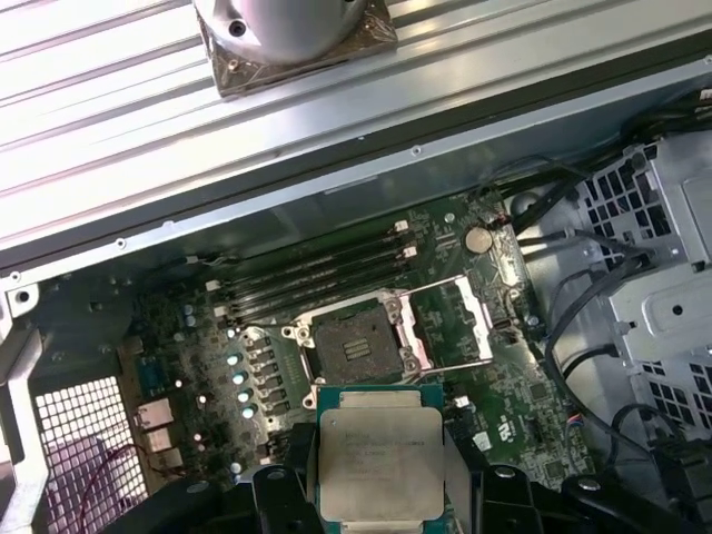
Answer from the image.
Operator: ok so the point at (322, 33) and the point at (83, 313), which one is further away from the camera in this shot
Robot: The point at (322, 33)
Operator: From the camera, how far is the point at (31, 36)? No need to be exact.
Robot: Approx. 0.39 metres
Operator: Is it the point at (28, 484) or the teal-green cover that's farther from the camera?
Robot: No teal-green cover in this image
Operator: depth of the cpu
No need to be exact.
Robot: Approx. 0.15 metres
